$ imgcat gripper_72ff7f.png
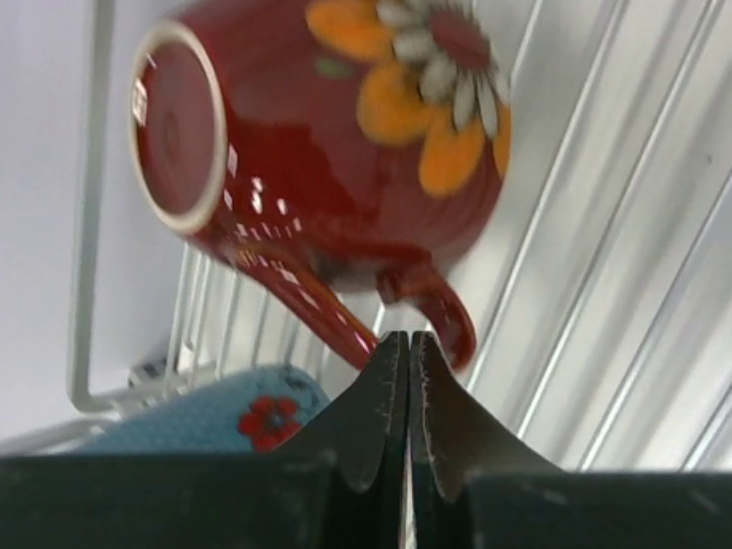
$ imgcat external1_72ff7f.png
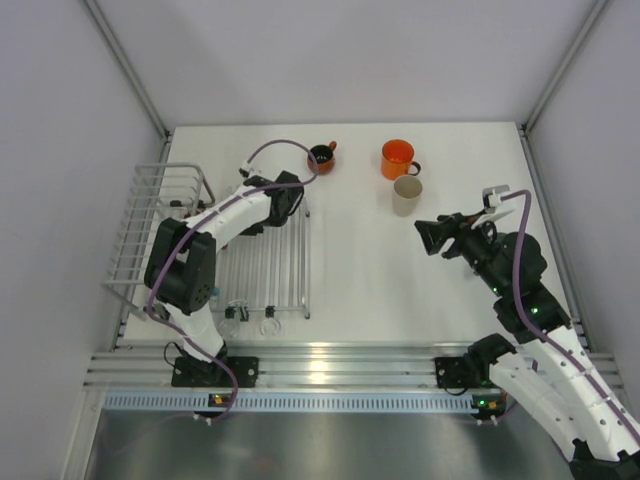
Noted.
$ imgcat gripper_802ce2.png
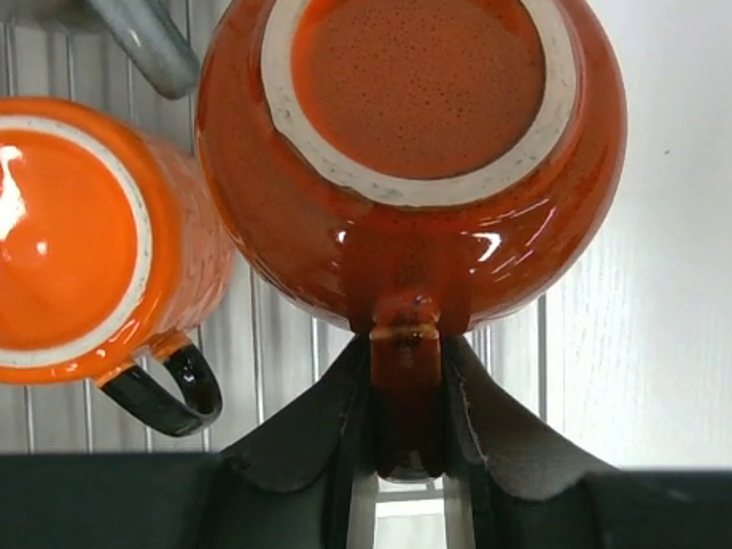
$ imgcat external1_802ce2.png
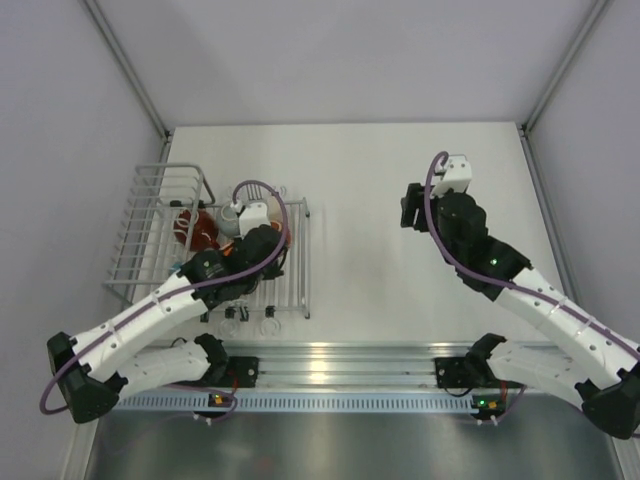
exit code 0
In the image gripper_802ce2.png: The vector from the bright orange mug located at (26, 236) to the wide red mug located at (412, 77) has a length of 12.9 cm.
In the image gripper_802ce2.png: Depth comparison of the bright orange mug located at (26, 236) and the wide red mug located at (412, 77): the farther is the bright orange mug.
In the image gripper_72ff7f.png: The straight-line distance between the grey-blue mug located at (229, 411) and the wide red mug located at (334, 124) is 13.9 cm.
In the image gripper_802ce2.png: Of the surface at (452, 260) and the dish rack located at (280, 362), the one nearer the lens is the surface at (452, 260).
